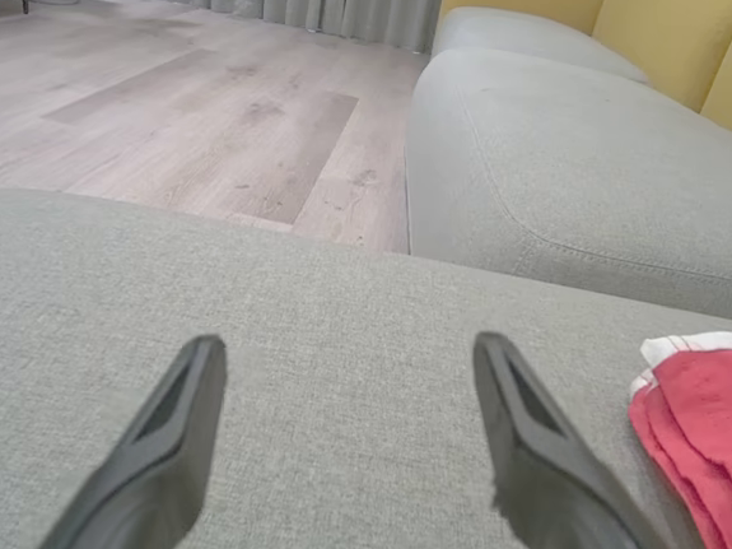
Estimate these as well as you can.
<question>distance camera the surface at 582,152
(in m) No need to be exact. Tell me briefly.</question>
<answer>0.8 m, roughly.</answer>
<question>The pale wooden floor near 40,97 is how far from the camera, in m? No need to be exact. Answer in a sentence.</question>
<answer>I'd say 1.7 m.</answer>
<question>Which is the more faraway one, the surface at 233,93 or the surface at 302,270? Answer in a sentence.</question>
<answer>The surface at 233,93 is farther.</answer>
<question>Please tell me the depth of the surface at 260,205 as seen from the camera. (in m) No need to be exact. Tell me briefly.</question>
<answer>1.3 m or so.</answer>
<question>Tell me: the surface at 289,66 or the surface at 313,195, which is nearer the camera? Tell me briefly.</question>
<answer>The surface at 313,195, I think.</answer>
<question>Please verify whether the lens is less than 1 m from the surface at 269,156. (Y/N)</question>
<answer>N</answer>
